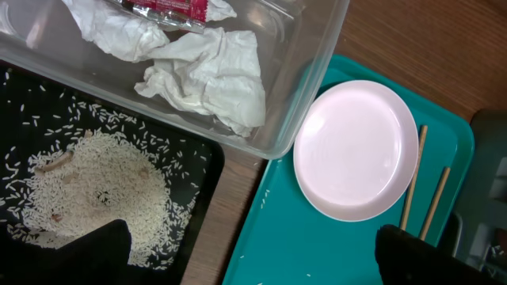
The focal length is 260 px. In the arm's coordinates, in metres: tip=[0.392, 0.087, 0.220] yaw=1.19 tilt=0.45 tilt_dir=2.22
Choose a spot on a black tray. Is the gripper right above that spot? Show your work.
Black tray: at (21, 92)
Going straight down, the gripper lands at: (208, 157)
Error right in the picture ≈ -0.190 m
Error up in the picture ≈ 0.071 m
Picture right, in the arm's axes = (cos(yaw), sin(yaw)) = (cos(1.19), sin(1.19)) = (0.372, 0.928)
Picture up, in the arm's axes = (-sin(yaw), cos(yaw)) = (-0.928, 0.372)
Move = error right × picture right + error up × picture up = -0.190 × (0.372, 0.928) + 0.071 × (-0.928, 0.372) = (-0.137, -0.150) m
Goal = tip + move = (0.392, 0.087) + (-0.137, -0.150) = (0.255, -0.063) m
Length of the move = √((-0.137)² + (-0.150)²) = 0.203 m
Lined up (within 0.02 m)? 0.203 ≥ 0.02, so no
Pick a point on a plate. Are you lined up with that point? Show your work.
Plate: at (356, 145)
Going straight down, the gripper lands at: (208, 157)
Error right in the picture ≈ 0.202 m
Error up in the picture ≈ 0.013 m
Picture right, in the arm's axes = (cos(yaw), sin(yaw)) = (cos(1.19), sin(1.19)) = (0.372, 0.928)
Picture up, in the arm's axes = (-sin(yaw), cos(yaw)) = (-0.928, 0.372)
Move = error right × picture right + error up × picture up = 0.202 × (0.372, 0.928) + 0.013 × (-0.928, 0.372) = (0.063, 0.192) m
Goal = tip + move = (0.392, 0.087) + (0.063, 0.192) = (0.455, 0.279) m
Length of the move = √(0.063² + 0.192²) = 0.202 m
Lined up (within 0.02 m)? 0.202 ≥ 0.02, so no
